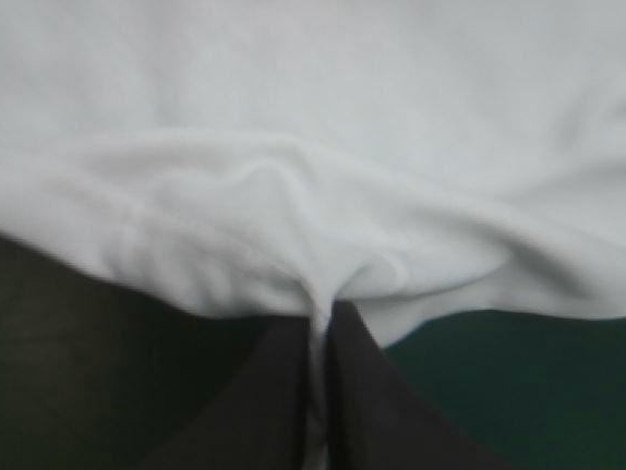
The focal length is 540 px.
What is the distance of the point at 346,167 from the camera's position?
0.14 m

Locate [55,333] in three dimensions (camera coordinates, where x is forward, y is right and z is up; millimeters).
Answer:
(158, -73, -28)

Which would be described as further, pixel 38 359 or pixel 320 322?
pixel 38 359

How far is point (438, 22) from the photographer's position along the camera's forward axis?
14.8 cm

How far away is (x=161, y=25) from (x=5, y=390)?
11.2 centimetres

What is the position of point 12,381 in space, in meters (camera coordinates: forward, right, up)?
(0.159, -0.086, -0.042)

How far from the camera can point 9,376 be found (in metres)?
0.16

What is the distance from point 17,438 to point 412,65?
0.15m

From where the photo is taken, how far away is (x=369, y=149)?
14.5 centimetres

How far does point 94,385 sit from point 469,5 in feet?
0.50

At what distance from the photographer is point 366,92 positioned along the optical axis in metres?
0.14

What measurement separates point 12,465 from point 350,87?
14.5 centimetres

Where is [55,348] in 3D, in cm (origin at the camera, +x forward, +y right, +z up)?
(15.9, -7.4, -3.2)

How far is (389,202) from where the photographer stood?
13.9cm

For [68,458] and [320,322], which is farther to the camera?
[68,458]

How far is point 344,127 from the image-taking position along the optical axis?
0.473ft

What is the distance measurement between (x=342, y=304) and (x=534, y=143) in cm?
7.8

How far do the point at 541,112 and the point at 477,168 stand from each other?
26 millimetres

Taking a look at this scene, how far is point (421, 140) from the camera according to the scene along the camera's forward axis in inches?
5.82

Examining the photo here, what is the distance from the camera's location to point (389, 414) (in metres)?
0.08
